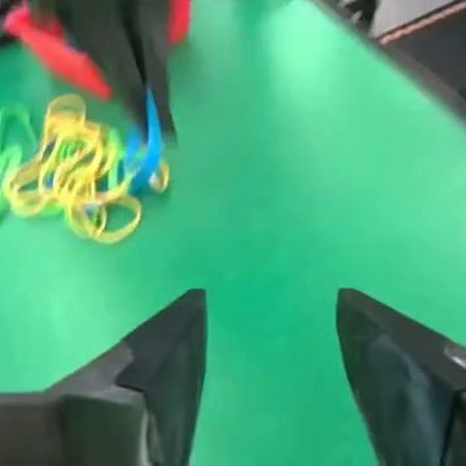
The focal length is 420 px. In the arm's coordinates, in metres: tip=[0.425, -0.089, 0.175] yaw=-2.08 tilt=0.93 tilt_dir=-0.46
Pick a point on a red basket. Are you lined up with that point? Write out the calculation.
Red basket: at (69, 64)
Going straight down, the gripper lands at: (270, 424)
Gap right in the image ≈ -0.167 m
Gap up in the image ≈ 0.297 m
Image right, in the arm's axes = (cos(yaw), sin(yaw)) = (cos(-2.08), sin(-2.08)) = (-0.487, -0.873)
Image up, in the arm's axes = (-sin(yaw), cos(yaw)) = (0.873, -0.487)
Move = gap right · image right + gap up · image up = -0.167 · (-0.487, -0.873) + 0.297 · (0.873, -0.487) = (0.341, 0.001) m
Goal = tip + move = (0.425, -0.089) + (0.341, 0.001) = (0.766, -0.088) m
Length of the move = √(0.341² + 0.001²) = 0.341 m
Lined up (within 0.02 m)? 0.341 ≥ 0.02, so no
